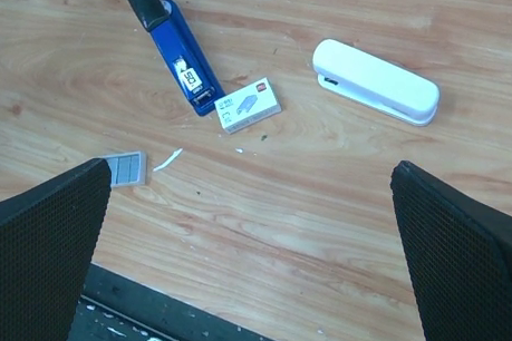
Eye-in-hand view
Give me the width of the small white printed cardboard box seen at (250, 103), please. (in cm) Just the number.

3.5

